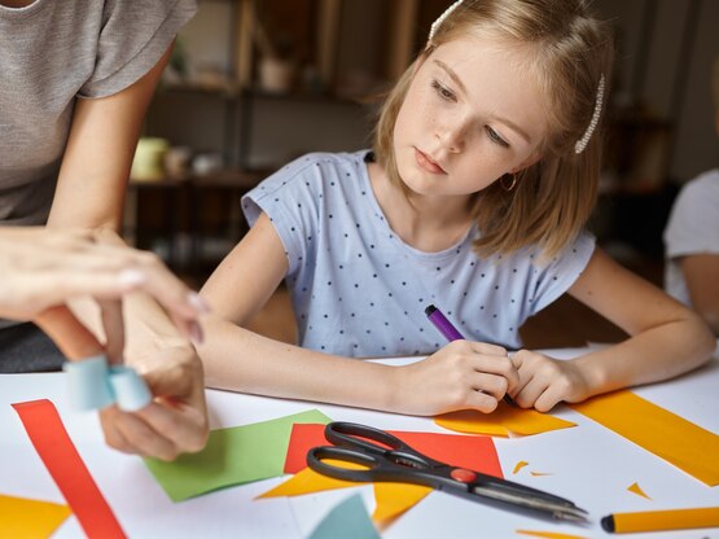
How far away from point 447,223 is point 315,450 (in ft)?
1.91

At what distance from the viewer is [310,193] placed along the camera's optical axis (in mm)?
1190

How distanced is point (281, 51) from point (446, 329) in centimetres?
306

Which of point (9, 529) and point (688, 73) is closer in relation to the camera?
point (9, 529)

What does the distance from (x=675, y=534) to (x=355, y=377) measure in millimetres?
367

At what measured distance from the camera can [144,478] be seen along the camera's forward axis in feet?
2.33

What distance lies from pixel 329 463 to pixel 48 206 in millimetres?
614

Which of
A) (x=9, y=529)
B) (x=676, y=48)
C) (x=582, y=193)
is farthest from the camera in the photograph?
(x=676, y=48)

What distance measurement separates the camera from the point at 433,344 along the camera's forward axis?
4.12 feet

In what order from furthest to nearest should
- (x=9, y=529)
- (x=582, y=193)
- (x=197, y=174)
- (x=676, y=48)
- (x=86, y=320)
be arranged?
1. (x=676, y=48)
2. (x=197, y=174)
3. (x=582, y=193)
4. (x=86, y=320)
5. (x=9, y=529)

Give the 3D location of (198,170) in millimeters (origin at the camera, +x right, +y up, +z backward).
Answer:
(-734, 453, -3643)

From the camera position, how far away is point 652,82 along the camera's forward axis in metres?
4.83

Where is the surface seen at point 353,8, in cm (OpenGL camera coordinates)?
(-3, 134, -411)

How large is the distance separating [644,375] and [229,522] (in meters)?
0.64

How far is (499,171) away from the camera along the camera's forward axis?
3.56 feet

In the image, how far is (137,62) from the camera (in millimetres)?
1026

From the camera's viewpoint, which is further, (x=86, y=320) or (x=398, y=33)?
(x=398, y=33)

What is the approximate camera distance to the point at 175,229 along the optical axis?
373 cm

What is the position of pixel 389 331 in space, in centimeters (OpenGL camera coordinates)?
(5, -10, -125)

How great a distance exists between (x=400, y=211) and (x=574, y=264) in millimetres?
285

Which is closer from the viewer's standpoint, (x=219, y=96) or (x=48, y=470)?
(x=48, y=470)

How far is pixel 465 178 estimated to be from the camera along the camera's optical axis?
3.49 ft

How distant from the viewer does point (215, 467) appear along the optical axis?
29.0 inches
